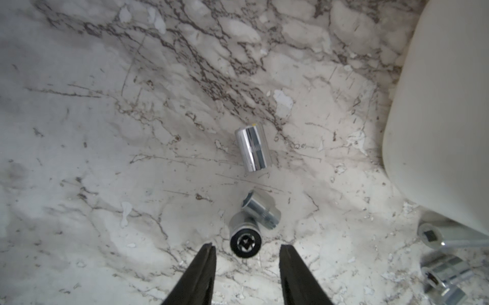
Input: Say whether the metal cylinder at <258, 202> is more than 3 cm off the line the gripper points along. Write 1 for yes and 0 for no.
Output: 0
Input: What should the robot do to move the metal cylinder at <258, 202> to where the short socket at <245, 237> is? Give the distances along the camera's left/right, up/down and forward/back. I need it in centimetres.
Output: 0.8 cm left, 1.8 cm down and 0.6 cm back
